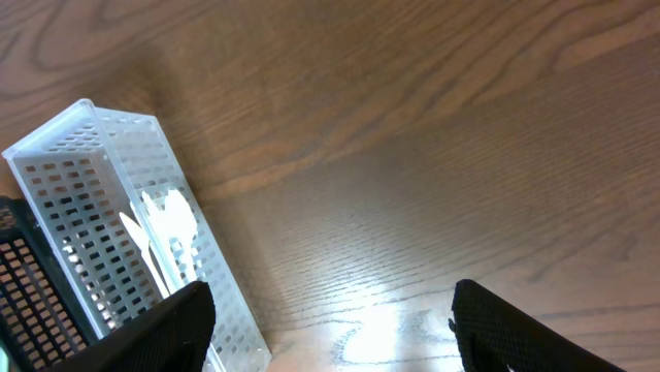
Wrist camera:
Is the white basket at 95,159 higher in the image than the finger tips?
yes
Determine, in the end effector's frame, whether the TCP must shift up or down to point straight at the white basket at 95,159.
down
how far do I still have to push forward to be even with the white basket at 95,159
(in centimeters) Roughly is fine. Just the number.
30
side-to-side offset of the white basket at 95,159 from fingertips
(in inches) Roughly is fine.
left: 11
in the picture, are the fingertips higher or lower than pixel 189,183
lower
